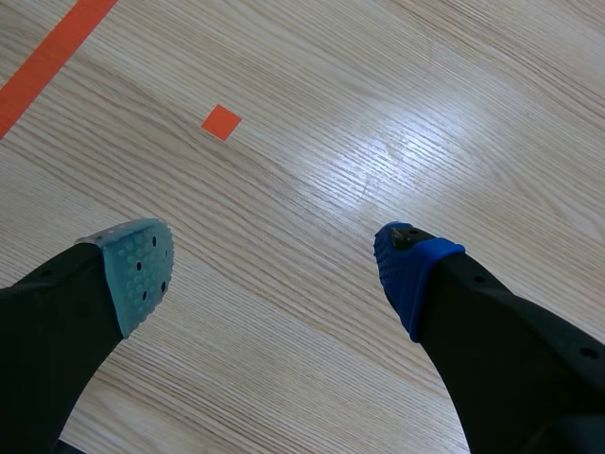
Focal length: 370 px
> Set the gripper width for the small orange-red square: how wide is it?
A: 83 millimetres
B: 41 millimetres
C: 20 millimetres
D: 169 millimetres
C
